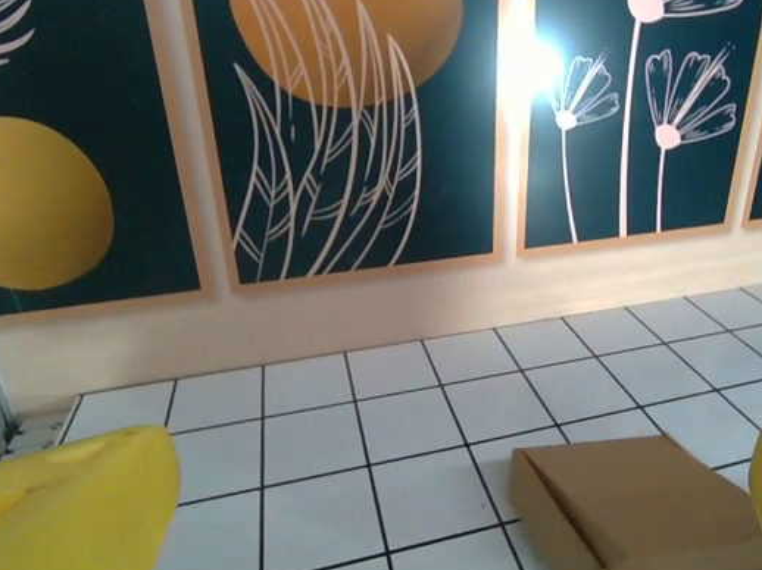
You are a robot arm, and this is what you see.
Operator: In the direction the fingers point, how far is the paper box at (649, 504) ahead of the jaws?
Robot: roughly 9.3 inches
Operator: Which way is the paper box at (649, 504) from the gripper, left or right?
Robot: right
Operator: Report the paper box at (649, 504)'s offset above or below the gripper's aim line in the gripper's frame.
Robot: down 11.8 inches
